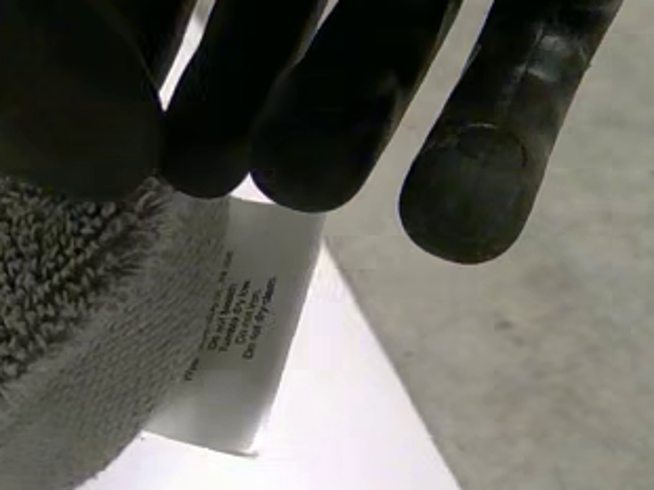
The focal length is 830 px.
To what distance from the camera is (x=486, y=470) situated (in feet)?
2.459

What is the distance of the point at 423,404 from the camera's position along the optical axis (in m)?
0.763

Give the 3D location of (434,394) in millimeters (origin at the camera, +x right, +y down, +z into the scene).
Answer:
(93, 133, 757)

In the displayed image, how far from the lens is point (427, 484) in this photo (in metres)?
0.708

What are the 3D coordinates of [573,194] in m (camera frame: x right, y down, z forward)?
(0.190, -0.039, 0.687)

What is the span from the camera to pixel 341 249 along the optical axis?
0.771 metres

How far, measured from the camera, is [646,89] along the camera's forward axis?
65.5 cm

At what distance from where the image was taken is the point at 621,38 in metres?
0.657

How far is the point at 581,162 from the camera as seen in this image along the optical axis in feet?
2.236

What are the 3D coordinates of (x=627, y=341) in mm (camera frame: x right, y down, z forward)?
(232, 76, 688)

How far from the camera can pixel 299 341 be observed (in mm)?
645

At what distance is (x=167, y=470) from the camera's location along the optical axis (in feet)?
1.476
